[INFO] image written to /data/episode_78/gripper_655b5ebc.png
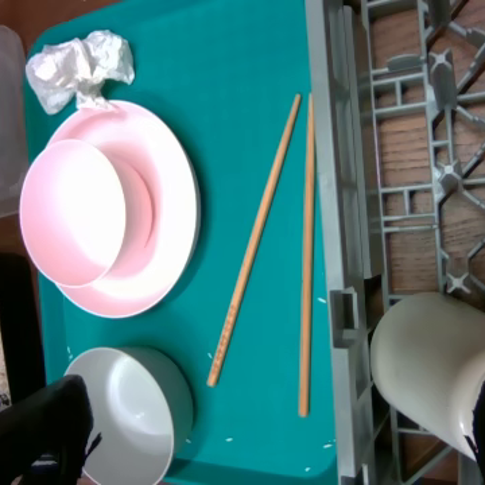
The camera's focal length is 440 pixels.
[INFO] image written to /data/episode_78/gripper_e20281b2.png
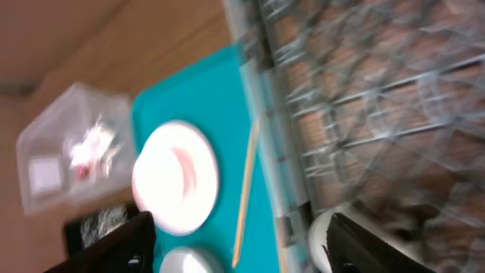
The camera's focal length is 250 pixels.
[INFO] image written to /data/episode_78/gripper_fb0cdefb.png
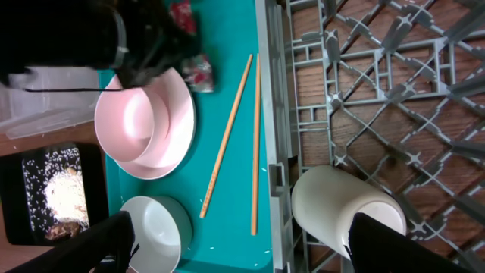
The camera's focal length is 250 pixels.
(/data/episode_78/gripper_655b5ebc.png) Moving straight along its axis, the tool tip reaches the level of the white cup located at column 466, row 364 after 7.4 cm.
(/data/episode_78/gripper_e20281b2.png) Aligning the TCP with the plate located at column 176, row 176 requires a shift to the left.
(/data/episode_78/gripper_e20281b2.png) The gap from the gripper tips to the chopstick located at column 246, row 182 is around 27.8 cm.
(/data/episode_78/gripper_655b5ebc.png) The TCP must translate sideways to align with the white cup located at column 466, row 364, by 7.8 cm to the right.
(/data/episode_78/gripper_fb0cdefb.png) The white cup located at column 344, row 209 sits 18.2 cm from the camera.
